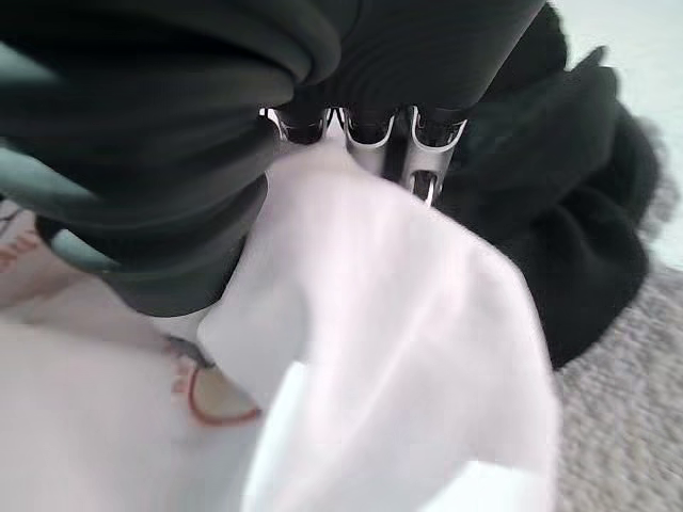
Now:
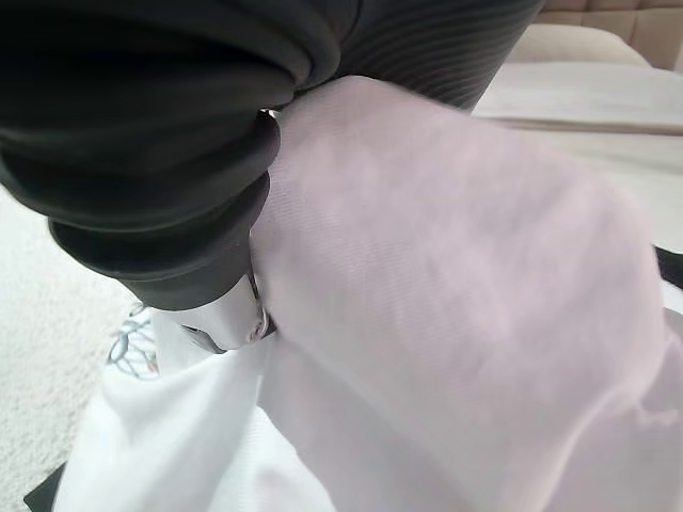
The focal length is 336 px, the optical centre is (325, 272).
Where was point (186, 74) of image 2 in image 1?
on the gripper
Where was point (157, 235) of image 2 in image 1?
on the gripper
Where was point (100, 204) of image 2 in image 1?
on the gripper
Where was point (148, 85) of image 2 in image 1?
on the gripper
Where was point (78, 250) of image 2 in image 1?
on the gripper
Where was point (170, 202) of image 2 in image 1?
on the gripper
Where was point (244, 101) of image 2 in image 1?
on the gripper
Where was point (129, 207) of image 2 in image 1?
on the gripper
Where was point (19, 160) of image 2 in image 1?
on the gripper
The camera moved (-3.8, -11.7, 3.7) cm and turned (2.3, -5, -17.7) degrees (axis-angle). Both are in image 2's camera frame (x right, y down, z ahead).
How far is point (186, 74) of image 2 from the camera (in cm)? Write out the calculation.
Same point in image 1: it moves with the camera, so can't triangulate
Depth by eye ≈ 5.1 cm
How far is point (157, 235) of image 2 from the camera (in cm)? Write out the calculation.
Same point in image 1: it moves with the camera, so can't triangulate
Depth by eye ≈ 7.0 cm
